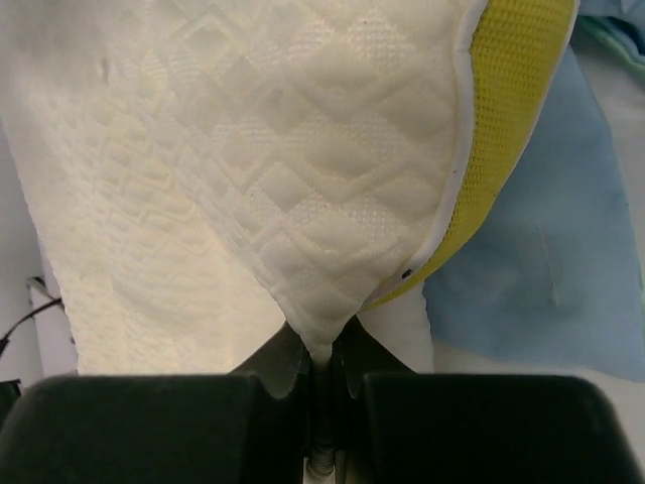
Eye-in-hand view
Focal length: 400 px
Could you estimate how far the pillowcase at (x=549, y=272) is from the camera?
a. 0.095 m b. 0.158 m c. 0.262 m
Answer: b
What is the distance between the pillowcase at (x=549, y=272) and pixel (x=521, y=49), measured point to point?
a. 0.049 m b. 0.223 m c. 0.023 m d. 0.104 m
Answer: d
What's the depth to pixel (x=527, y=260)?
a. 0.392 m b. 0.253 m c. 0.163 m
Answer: c
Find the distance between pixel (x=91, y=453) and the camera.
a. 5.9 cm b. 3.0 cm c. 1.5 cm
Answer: b
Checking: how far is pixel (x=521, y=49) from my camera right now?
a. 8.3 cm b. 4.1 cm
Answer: a
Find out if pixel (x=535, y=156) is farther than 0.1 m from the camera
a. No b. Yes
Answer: b
